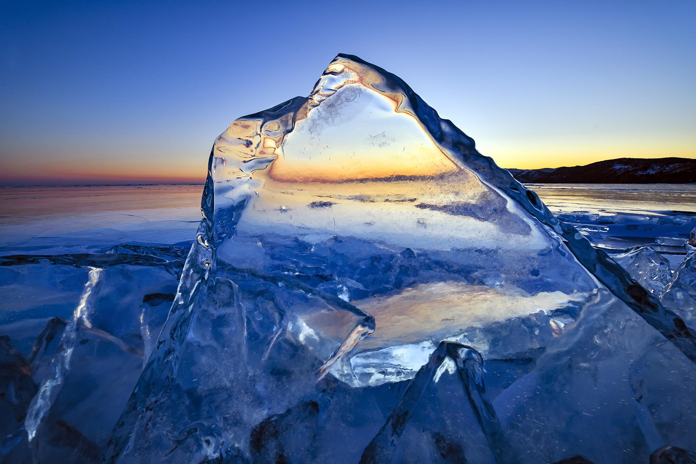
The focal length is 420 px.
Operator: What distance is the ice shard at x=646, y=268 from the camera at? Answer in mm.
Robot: Depth: 1723 mm.
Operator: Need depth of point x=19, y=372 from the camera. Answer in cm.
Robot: 108.8 cm, roughly.
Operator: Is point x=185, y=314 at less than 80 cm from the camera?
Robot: No.
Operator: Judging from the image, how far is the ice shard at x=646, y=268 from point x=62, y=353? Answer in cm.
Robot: About 208.3 cm apart.
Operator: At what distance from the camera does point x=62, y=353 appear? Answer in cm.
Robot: I'd say 113.8 cm.
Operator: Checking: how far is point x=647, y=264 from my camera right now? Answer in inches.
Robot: Around 68.5 in.
